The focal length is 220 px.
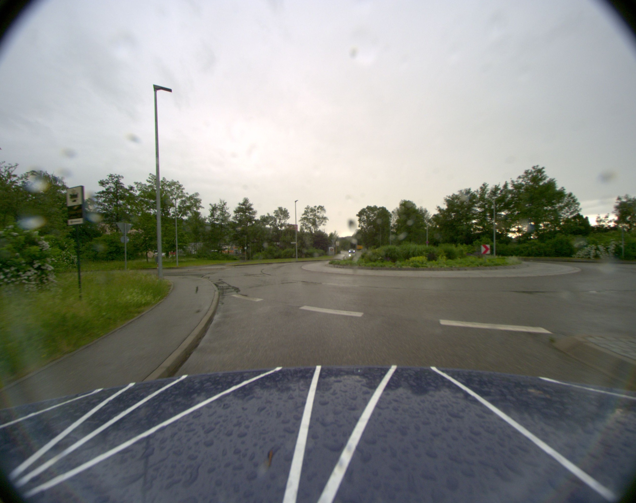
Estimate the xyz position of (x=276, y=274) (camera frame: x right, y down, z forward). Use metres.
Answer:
(-2.64, 1.29, 13.98)

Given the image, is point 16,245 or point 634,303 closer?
point 634,303

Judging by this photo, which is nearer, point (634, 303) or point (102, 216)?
point (634, 303)

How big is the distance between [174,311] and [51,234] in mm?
9514

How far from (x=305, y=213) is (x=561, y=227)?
188 feet

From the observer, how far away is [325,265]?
19102mm

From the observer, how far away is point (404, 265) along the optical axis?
13.1 m

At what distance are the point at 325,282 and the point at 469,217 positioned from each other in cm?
3369

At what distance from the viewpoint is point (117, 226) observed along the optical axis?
12536 millimetres

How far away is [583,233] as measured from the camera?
30.0 m

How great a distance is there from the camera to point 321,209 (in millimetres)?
72269

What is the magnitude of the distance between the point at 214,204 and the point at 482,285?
48912 millimetres

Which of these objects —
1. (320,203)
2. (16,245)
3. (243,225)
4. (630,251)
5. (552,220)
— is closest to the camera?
(16,245)

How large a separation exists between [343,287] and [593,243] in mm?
30510

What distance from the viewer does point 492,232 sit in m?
32.1

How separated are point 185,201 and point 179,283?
120 ft

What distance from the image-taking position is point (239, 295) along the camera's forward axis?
7956 mm

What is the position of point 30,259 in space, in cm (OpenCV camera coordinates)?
(-832, 15, 643)

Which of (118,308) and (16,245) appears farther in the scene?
(16,245)

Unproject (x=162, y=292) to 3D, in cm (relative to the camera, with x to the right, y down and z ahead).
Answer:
(-494, 119, 703)

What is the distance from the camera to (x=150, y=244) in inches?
1101

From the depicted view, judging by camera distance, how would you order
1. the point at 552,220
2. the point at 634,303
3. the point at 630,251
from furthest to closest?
the point at 552,220
the point at 630,251
the point at 634,303

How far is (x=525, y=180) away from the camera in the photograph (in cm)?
3149
